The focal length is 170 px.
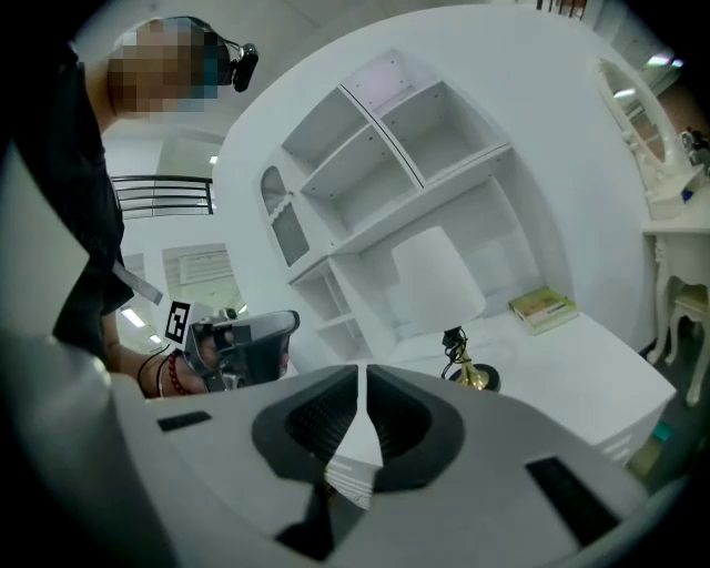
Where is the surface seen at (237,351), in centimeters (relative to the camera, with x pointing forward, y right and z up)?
(16.0, -13.5, -7.8)

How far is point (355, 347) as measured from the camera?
92.5 cm

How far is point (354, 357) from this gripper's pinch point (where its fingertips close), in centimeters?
81.3

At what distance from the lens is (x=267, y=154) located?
1.081 meters

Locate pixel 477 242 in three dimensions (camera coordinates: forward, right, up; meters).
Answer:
(0.574, 0.479, 0.161)

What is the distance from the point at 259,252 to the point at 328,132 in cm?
108.2

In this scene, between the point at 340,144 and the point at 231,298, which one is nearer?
the point at 340,144

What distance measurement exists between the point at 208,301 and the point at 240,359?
4.603 metres

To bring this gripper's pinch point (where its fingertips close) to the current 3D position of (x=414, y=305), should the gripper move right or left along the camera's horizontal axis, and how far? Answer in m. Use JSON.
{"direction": "right", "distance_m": 0.114}

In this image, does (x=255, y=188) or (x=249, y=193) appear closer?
(x=255, y=188)

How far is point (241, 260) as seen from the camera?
1547 millimetres

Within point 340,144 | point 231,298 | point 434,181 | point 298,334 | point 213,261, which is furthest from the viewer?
point 231,298

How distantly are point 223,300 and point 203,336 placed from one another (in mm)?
4656

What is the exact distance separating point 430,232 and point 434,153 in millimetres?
580

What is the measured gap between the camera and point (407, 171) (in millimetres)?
432

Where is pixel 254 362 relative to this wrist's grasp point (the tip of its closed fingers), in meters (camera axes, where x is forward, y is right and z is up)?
(0.062, -0.113, -0.040)

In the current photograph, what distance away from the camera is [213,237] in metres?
1.649

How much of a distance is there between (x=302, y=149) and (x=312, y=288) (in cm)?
75.6

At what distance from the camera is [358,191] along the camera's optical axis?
2.508 feet

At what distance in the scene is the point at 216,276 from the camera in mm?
2633

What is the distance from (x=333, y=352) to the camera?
79.5 centimetres

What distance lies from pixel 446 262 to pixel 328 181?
64.2 centimetres

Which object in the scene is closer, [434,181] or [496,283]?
[434,181]

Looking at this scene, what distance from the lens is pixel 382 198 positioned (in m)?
0.718

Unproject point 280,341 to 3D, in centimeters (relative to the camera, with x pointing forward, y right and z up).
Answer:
(18.4, -9.2, -7.0)

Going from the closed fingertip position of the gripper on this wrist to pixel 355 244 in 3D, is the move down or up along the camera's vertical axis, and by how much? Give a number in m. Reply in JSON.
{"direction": "up", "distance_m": 0.205}

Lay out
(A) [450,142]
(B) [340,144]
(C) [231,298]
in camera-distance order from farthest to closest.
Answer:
1. (C) [231,298]
2. (B) [340,144]
3. (A) [450,142]
